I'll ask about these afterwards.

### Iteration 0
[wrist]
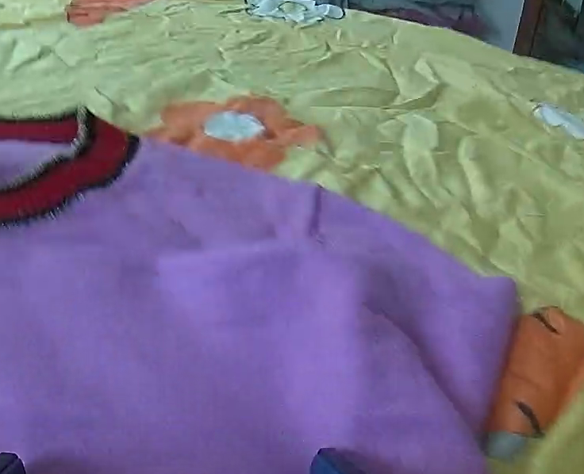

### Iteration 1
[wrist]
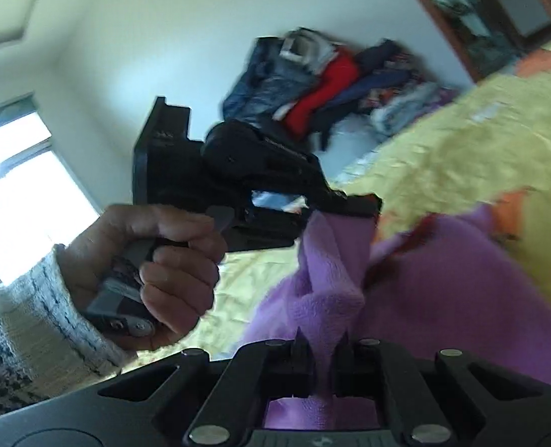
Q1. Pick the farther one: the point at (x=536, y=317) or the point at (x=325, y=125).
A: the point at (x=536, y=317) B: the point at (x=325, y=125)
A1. B: the point at (x=325, y=125)

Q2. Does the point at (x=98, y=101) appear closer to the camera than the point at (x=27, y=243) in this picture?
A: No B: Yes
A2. A: No

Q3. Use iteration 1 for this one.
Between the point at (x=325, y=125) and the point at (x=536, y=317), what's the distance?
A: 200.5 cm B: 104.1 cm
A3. A: 200.5 cm

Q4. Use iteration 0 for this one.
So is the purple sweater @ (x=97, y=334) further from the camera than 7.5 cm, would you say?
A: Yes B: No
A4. A: Yes

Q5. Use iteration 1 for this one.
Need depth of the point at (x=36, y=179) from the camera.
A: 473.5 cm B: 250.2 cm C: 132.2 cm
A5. B: 250.2 cm

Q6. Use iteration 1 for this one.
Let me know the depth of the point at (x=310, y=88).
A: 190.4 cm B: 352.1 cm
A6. A: 190.4 cm

